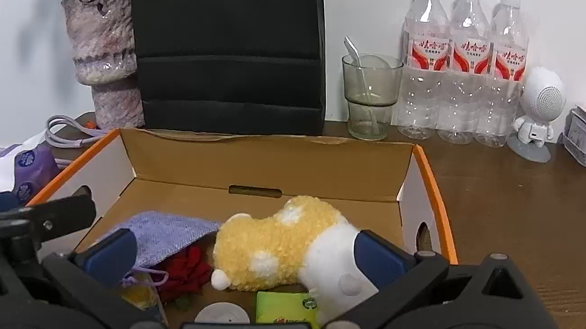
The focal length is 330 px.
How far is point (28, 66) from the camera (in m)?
0.675
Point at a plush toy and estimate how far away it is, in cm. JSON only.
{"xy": [306, 244], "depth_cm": 22.1}
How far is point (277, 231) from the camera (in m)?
0.231
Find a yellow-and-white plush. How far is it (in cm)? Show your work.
Location: (256, 253)
Edges: (269, 217), (288, 284)
Size in pixels = √((288 − 269)² + (284 − 217)²) = 70 px
Physical size ≈ 5.1 cm
Distance from the camera = focal length × physical size / size in pixels = 330 × 5.1 / 70 = 24.0 cm
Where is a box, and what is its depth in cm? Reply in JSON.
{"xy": [381, 185], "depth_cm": 31.7}
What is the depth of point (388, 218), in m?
0.303
